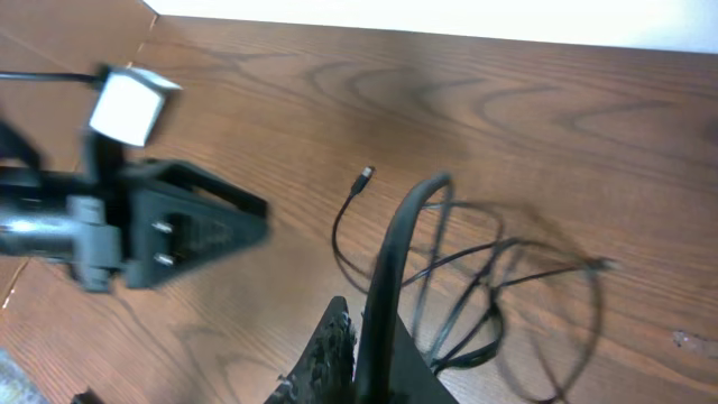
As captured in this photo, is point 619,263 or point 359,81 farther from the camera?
point 359,81

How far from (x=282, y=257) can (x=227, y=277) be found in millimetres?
103

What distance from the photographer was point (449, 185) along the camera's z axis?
47.1 centimetres

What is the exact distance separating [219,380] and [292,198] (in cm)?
28.6

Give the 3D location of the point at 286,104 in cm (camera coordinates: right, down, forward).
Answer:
(-11.8, -16.3, 62.4)

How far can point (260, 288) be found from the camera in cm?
53.9

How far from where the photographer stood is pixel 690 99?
1.285 ft

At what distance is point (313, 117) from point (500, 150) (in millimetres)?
294

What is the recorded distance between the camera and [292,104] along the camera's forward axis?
61.8 cm

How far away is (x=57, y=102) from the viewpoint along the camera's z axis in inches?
30.26

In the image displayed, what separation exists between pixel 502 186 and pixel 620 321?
183 millimetres

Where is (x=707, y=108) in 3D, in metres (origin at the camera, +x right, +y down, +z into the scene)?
(0.373, -0.098, 0.383)

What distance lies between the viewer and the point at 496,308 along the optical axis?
16.11 inches

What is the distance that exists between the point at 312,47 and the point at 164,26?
1.487 feet

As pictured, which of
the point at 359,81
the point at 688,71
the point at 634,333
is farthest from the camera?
the point at 359,81

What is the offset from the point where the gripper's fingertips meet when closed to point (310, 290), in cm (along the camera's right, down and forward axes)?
(-6.3, 9.0, 41.2)

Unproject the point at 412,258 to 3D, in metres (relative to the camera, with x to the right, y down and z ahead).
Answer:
(0.072, 0.074, 0.463)

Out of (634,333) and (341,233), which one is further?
(341,233)

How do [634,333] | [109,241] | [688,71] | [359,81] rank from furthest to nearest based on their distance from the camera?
[359,81]
[688,71]
[634,333]
[109,241]

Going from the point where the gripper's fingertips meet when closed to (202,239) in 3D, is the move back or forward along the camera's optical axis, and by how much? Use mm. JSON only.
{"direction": "forward", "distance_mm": 138}

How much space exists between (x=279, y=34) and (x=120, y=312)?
0.583 metres

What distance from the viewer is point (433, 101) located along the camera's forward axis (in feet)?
1.686

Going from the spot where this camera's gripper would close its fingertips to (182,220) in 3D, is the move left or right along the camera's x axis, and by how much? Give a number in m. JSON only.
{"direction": "left", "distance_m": 0.107}

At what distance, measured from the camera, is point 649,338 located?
0.349m

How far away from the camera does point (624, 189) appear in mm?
392

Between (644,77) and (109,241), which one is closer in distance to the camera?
(109,241)

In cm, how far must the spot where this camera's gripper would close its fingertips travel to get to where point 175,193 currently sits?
16.8
